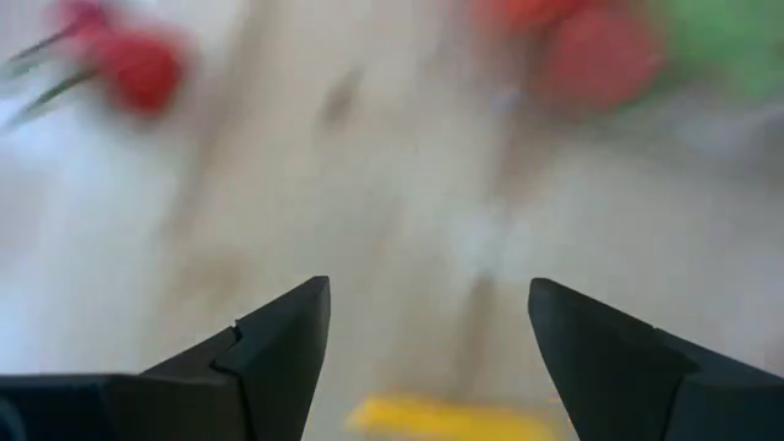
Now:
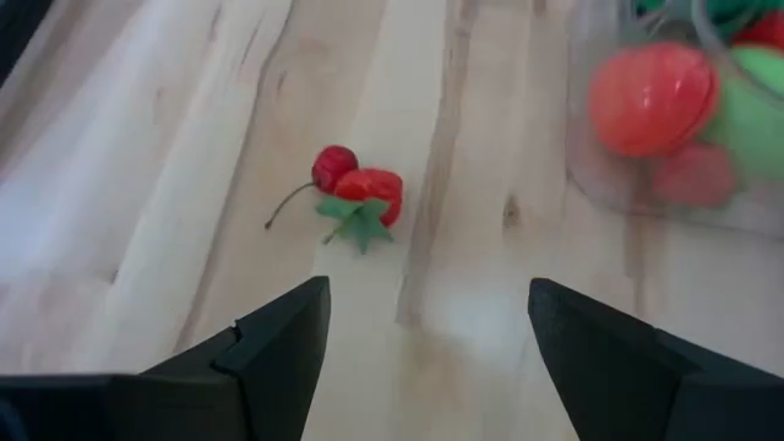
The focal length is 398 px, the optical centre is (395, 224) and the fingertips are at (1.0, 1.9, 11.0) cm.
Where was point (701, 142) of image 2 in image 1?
[610, 3]
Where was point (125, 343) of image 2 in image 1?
out of view
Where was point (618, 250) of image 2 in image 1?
[486, 157]
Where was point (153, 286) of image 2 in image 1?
out of view
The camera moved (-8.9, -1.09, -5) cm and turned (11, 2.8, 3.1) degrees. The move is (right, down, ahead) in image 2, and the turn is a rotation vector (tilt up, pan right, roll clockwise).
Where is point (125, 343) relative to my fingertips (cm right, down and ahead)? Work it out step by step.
Match in image 1: out of view, so can't triangulate
Depth by eye ≈ 17.6 cm
Right of the camera ≈ -12.1 cm
Down from the camera ≈ 5.3 cm
From the fingertips = (right, down, depth) - fingertips = (-12.1, 5.3, 17.6) - (1.0, 1.9, 11.0) = (-13.1, 3.4, 6.6) cm
If I closed now, would that point be between the fingertips? no
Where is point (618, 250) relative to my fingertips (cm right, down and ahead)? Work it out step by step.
Match in image 1: (486, 157)
Lens distortion: small
With the camera's turn undone = (486, 157) rotated by (-11, -2.8, -3.1) degrees = (463, 230)
Disparity in x = 463 - 618 = -155 px
Pixels from centre = 463 - 395 = 68 px
Depth = (focal length · move right - pixels from centre · move ahead) / disparity = (398 · (-8.9) - 68 · (-5)) / (-155) = (-3542.2 - (-340)) / (-155) = -3202.2 / (-155) = 20.7 cm
Right of the camera = (x - centre x) · depth / focal length = (618 - 395) · 20.7 / 398 = 11.6 cm
Down from the camera = (y - centre y) · depth / focal length = (250 - 224) · 20.7 / 398 = 1.4 cm
From the fingertips = (right, down, depth) - fingertips = (11.6, 1.4, 20.7) - (1.0, 1.9, 11.0) = (10.6, -0.5, 9.7) cm
If I closed now, would that point be between the fingertips? no
